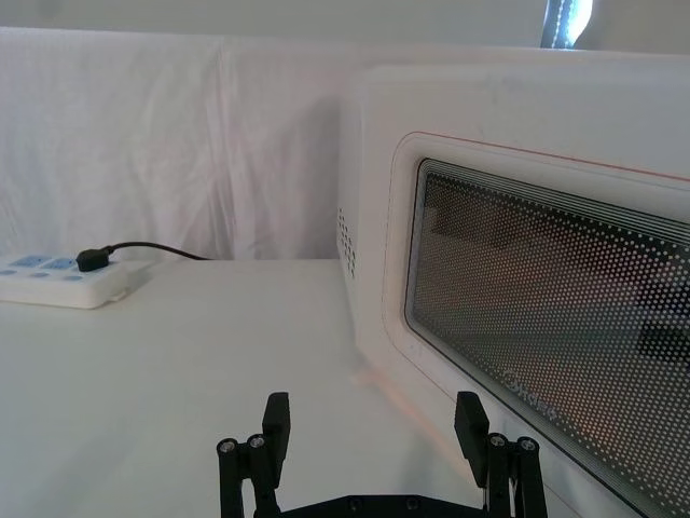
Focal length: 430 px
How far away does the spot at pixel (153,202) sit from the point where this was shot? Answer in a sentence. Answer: The camera is 64.6 centimeters from the spot at pixel (153,202).
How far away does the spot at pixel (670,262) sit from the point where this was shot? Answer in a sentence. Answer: The camera is 15.7 centimeters from the spot at pixel (670,262).
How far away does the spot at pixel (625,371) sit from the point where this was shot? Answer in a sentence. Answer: The camera is 17.8 centimeters from the spot at pixel (625,371).
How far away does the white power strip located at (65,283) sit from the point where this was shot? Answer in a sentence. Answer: The camera is 46.4 centimeters from the white power strip located at (65,283).
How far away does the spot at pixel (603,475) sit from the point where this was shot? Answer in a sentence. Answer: The camera is 19.0 centimeters from the spot at pixel (603,475).
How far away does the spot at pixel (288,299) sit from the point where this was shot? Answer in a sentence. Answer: The camera is 50.9 centimeters from the spot at pixel (288,299).
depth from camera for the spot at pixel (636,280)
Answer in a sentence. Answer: I'd say 16.9 centimeters.
